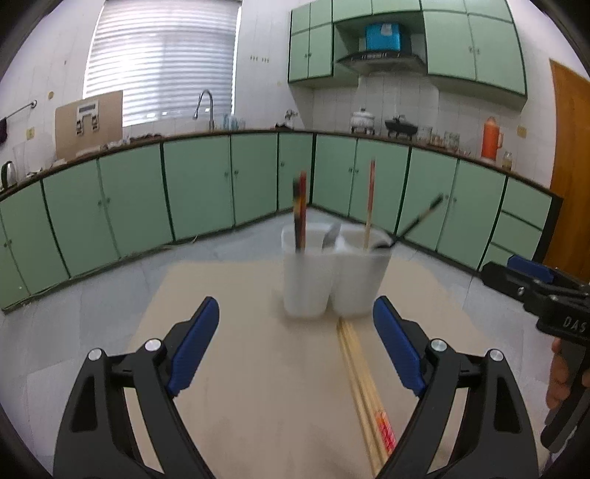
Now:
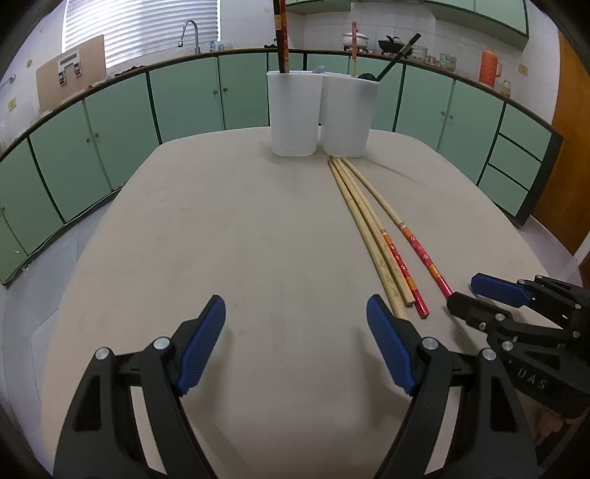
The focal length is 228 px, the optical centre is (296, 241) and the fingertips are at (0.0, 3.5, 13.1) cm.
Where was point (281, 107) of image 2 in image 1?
[296, 278]
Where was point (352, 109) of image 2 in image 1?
[363, 279]
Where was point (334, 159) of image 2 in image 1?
[343, 325]
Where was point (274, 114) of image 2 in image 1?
[289, 282]
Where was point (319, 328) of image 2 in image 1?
out of view
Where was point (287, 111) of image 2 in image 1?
[300, 284]
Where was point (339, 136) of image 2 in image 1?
[348, 301]
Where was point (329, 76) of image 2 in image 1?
[343, 254]
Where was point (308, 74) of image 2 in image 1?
[322, 254]
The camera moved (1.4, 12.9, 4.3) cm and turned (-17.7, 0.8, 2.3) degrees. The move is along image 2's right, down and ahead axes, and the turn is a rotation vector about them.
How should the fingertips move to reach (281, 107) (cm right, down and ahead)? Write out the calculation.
Same point in image 1: (296, 278)
Lens distortion: too large to triangulate
Estimated depth ≈ 25.0 cm
Right of the camera ≈ -1.9 cm
Down from the camera ≈ -17.0 cm
From the fingertips = (right, down, depth) − fingertips = (-1.9, -17.0, 25.0) − (0.0, 3.5, 13.1) = (-1.9, -20.5, 11.9) cm
Is that point where the fingertips would close? no
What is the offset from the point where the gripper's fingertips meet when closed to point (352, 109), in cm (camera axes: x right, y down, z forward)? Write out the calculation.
Same point in image 1: (363, 279)
Lens distortion: too large to triangulate
Estimated depth ≈ 25.6 cm
Right of the camera ≈ 7.3 cm
Down from the camera ≈ -17.5 cm
From the fingertips = (right, down, depth) − fingertips = (7.3, -17.5, 25.6) − (0.0, 3.5, 13.1) = (7.3, -21.0, 12.5) cm
Is that point where the fingertips would close? no
